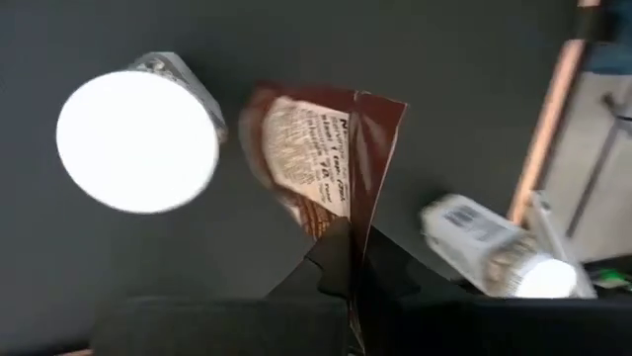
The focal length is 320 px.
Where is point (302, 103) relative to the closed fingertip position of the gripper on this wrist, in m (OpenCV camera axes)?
(-0.017, -0.050, 0.020)

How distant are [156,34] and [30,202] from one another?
12.2 centimetres

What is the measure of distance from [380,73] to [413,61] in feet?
0.091

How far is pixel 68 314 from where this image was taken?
0.213 metres

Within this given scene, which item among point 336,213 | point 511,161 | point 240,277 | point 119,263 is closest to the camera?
point 336,213

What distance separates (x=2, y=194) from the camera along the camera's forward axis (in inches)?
7.02

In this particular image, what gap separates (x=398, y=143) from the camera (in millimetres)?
255

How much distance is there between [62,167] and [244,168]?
0.104 meters

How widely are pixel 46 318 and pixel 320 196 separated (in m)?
0.218

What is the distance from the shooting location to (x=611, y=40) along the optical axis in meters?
0.284

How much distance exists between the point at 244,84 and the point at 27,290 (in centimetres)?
18.8

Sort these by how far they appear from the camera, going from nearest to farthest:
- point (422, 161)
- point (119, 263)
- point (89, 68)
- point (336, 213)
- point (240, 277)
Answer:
point (336, 213) < point (89, 68) < point (119, 263) < point (240, 277) < point (422, 161)

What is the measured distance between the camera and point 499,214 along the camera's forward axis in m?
0.326

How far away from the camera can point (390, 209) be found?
10.83 inches

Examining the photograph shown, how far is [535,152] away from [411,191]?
14.5cm

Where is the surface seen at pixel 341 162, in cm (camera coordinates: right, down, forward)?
(0.8, -0.6, 11.0)

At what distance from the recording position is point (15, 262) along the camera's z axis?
0.630 ft

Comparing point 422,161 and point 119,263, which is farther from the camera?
point 422,161

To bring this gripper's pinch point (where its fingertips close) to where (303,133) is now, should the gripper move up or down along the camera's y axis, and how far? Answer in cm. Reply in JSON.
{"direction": "up", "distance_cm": 3.8}

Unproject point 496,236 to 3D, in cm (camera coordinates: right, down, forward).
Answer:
(12.9, 4.0, 23.1)

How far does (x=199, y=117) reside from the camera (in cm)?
10.1

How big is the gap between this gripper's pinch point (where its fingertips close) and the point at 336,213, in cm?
1.0

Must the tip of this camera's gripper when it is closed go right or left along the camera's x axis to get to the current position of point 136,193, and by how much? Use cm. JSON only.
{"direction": "left", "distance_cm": 6.7}

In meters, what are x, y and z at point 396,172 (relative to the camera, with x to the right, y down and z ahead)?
(0.064, -0.007, 0.264)

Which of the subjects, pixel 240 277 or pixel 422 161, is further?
pixel 422 161

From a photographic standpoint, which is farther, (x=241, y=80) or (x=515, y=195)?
(x=515, y=195)

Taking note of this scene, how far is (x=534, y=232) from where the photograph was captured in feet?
1.079
